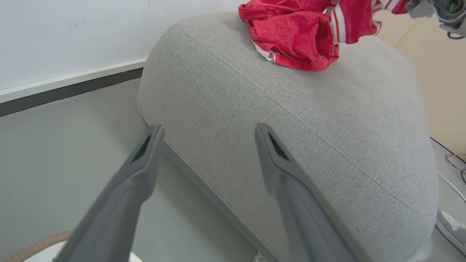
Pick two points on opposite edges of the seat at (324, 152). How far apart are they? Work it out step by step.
Physical size: about 53.1 cm
Opposite edges: (142, 119), (437, 173)
Size in pixels = sqrt((437 - 142)^2 + (173 - 119)^2) = 300 px
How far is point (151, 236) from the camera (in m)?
0.449
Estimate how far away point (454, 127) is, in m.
1.234
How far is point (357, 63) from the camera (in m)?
0.468
